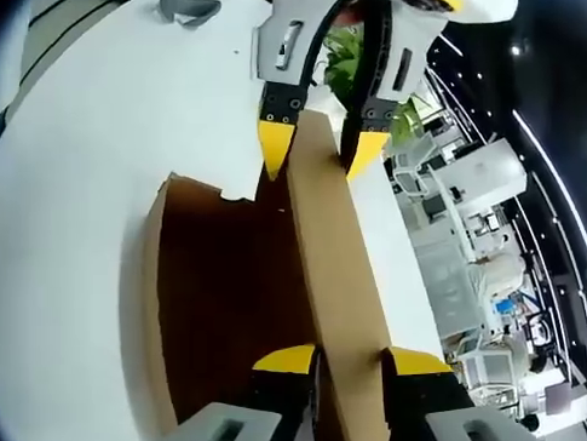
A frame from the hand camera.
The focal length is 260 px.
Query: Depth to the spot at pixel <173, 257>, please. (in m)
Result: approx. 0.291 metres
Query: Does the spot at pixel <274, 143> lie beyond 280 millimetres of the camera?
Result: no
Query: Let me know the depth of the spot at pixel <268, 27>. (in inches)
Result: approx. 3.9 inches
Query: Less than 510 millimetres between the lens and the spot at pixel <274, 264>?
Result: yes
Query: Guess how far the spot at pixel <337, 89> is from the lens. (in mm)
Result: approx. 572 millimetres
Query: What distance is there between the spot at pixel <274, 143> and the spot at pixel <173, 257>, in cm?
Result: approx. 22.1 centimetres
